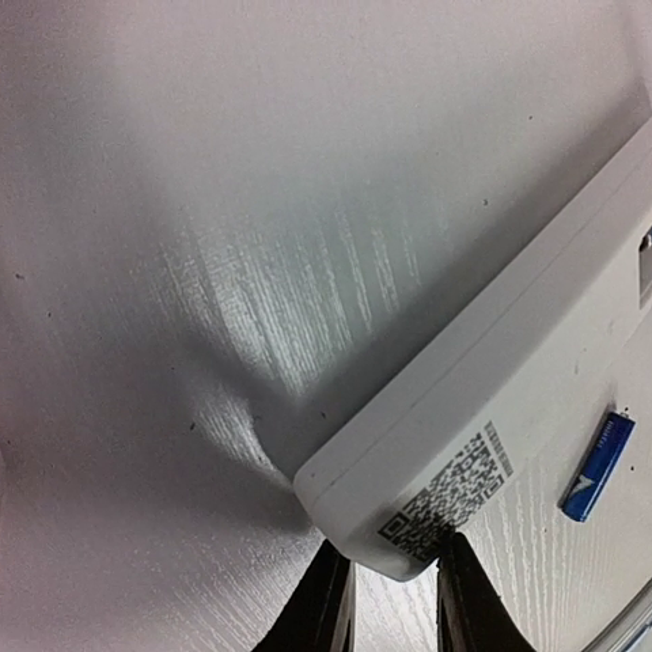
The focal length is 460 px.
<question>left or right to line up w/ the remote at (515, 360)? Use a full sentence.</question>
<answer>Relative to my fingers, the remote at (515, 360) is on my right.</answer>
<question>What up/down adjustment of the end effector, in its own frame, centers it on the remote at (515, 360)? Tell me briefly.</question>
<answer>Move the gripper 46 millimetres up.</answer>
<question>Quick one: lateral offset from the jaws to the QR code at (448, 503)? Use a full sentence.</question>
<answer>The lateral offset of the QR code at (448, 503) from the gripper fingertips is 11 millimetres to the right.</answer>
